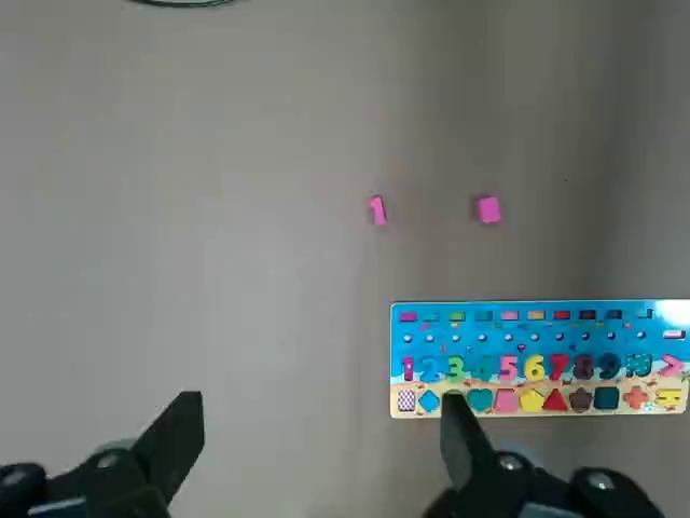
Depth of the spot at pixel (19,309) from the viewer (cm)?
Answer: 60.6 cm
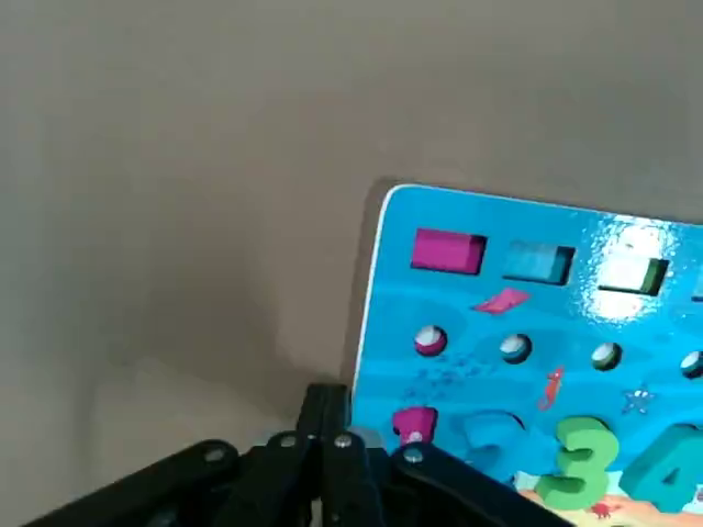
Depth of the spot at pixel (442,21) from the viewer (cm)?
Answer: 13.1 cm
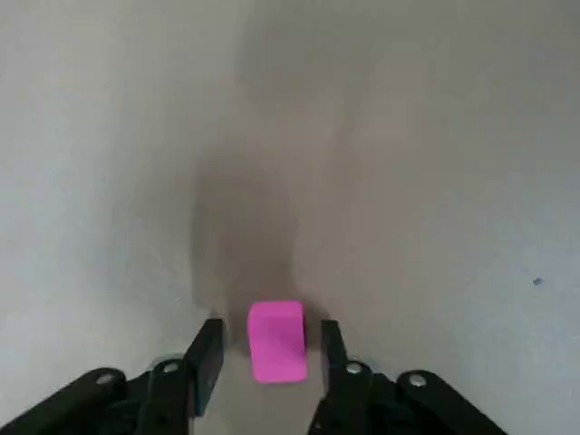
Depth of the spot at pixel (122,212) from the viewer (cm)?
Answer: 14.6 cm
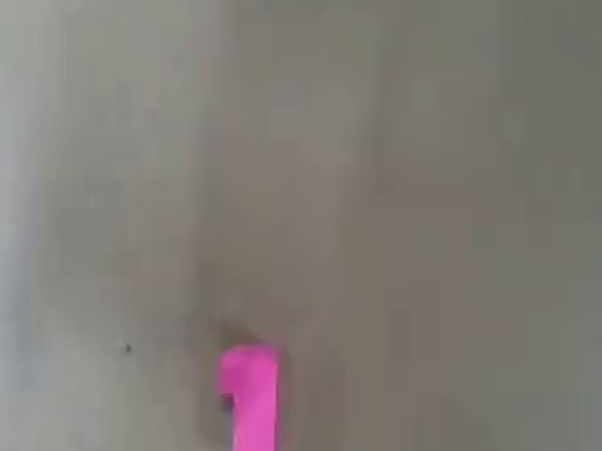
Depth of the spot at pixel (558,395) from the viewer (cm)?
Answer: 19.3 cm
